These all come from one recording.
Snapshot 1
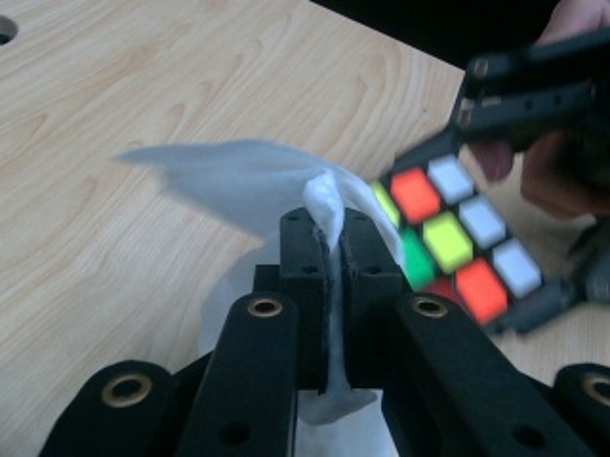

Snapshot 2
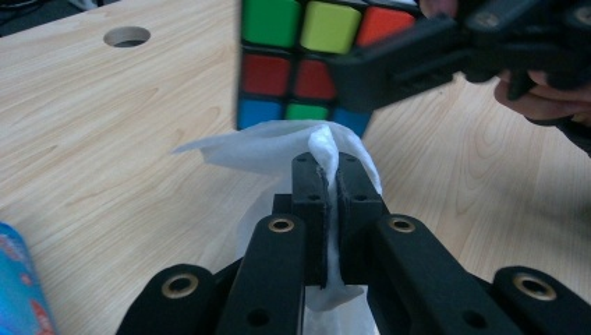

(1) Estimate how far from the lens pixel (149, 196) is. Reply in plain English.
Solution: 21.5 centimetres from the camera.
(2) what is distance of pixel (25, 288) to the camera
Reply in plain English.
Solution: Looks like 13.8 centimetres.
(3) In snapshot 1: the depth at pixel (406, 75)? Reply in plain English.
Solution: 39.4 centimetres or so.
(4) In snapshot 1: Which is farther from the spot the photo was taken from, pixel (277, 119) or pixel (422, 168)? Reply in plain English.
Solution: The more distant is pixel (277, 119).
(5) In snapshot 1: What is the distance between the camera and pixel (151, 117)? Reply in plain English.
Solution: Somewhere near 28.9 centimetres.
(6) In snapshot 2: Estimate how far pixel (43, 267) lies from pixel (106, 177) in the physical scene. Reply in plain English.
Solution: About 6.8 centimetres, straight-line.
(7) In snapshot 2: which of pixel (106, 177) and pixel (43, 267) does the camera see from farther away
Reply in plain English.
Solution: Farther: pixel (106, 177)
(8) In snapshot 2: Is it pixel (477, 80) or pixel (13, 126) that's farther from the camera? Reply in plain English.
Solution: Pixel (13, 126), I'd say.
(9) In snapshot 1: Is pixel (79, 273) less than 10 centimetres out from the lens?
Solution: No
